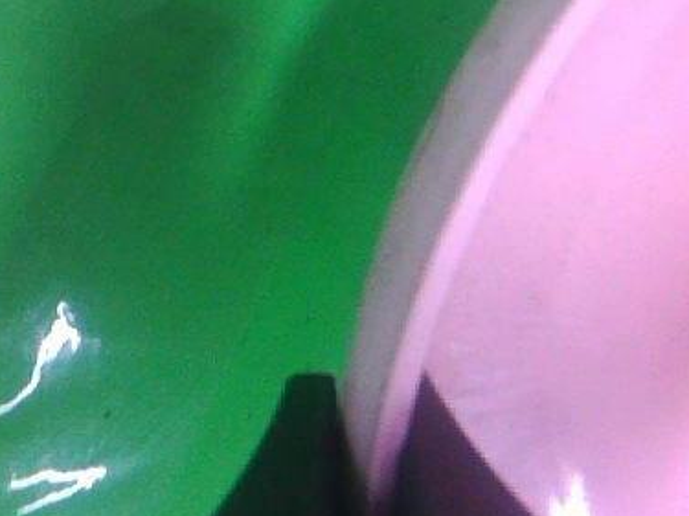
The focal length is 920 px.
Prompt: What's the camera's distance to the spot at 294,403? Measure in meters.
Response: About 0.105 m from the camera.

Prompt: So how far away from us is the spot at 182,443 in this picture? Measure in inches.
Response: It's 8.2 in away.

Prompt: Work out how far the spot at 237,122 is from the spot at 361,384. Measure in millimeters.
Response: The distance is about 104 mm.

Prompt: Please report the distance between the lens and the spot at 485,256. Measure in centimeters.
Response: It's roughly 11.9 cm from the lens.

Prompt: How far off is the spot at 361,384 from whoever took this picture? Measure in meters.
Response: It's 0.098 m away.

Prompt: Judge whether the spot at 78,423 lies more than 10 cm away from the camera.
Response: Yes.

